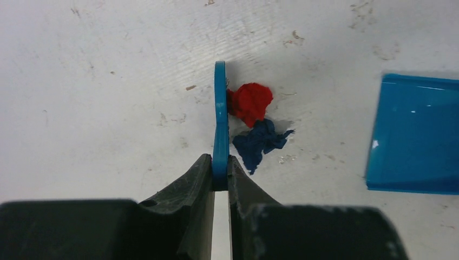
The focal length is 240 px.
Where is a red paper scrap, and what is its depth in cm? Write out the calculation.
Location: (250, 102)
Opposite edges: (239, 118), (255, 83)
Size in pixels = sqrt((255 - 239)**2 + (118 - 83)**2) = 38 px
Physical size ~ 4.1 cm
Depth = focal length * physical size / size in pixels = 240 * 4.1 / 38 = 25.9 cm
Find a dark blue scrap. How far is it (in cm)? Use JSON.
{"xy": [260, 141], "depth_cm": 26.4}
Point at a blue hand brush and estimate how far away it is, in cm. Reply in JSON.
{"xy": [220, 119], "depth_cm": 17.2}
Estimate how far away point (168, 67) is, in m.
0.269
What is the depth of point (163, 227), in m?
0.046
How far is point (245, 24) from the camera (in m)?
0.244
